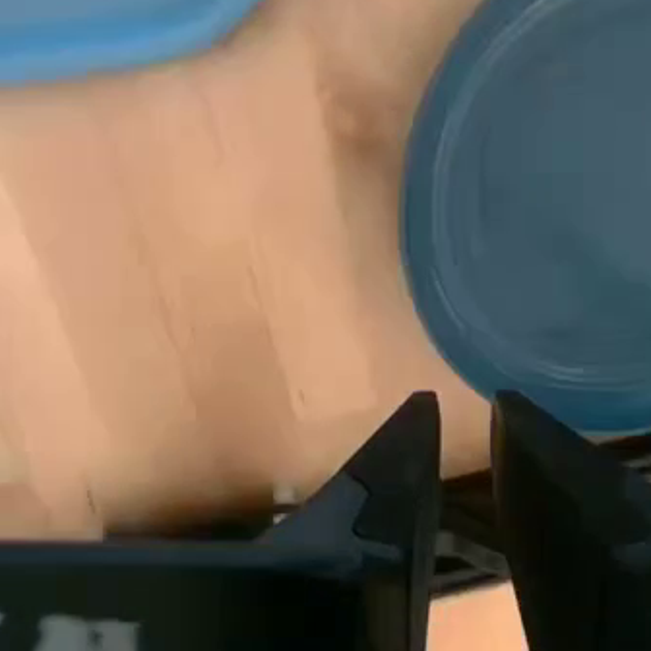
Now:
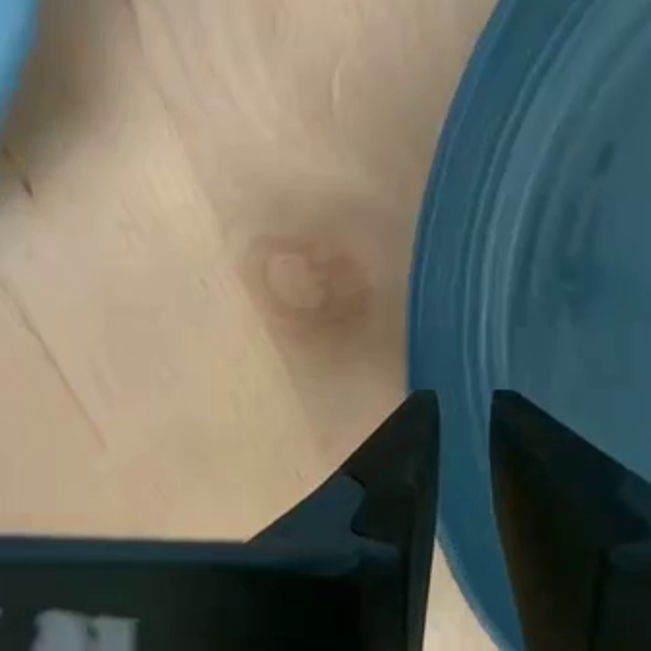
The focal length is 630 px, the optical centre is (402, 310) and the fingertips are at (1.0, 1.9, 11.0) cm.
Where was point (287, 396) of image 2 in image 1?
[332, 184]
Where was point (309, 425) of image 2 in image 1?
[339, 203]
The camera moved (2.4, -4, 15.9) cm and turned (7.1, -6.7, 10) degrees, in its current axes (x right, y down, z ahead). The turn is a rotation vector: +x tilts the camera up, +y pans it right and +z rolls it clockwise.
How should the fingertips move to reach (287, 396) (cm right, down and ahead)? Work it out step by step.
Match in image 1: (332, 184)
Lens distortion: small
Corrected for the turn = (332, 184) rotated by (-7.1, 6.7, -10) degrees = (393, 271)
Shift in y = 271 - 396 = -125 px
Pixels from centre = 271 - 310 = -39 px
Depth = (focal length * move down - pixels from centre * move ahead) / shift = (630 * (-4) - (-39) * 15.9) / (-125) = (-2520 - (-620.1)) / (-125) = -1899.9 / (-125) = 15.2 cm
Right of the camera = (x - centre x) * depth / focal length = (287 - 402) * 15.2 / 630 = -2.8 cm
Down from the camera = (y - centre y) * depth / focal length = (396 - 310) * 15.2 / 630 = 2.1 cm
Offset = (right, down, depth) - fingertips = (-2.8, 2.1, 15.2) - (1.0, 1.9, 11.0) = (-3.8, 0.2, 4.2) cm
Would the fingertips close on that exact spot? no
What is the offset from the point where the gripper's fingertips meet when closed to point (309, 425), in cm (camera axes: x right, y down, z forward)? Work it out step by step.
Match in image 1: (339, 203)
Lens distortion: small
Corrected for the turn = (339, 203) rotated by (-7.1, 6.7, -10) degrees = (402, 288)
Shift in y = 288 - 425 = -137 px
Pixels from centre = 288 - 310 = -22 px
Depth = (focal length * move down - pixels from centre * move ahead) / shift = (630 * (-4) - (-22) * 15.9) / (-137) = (-2520 - (-349.8)) / (-137) = -2170.2 / (-137) = 15.8 cm
Right of the camera = (x - centre x) * depth / focal length = (309 - 402) * 15.8 / 630 = -2.3 cm
Down from the camera = (y - centre y) * depth / focal length = (425 - 310) * 15.8 / 630 = 2.9 cm
Offset = (right, down, depth) - fingertips = (-2.3, 2.9, 15.8) - (1.0, 1.9, 11.0) = (-3.3, 1.0, 4.8) cm
Would the fingertips close on that exact spot? no
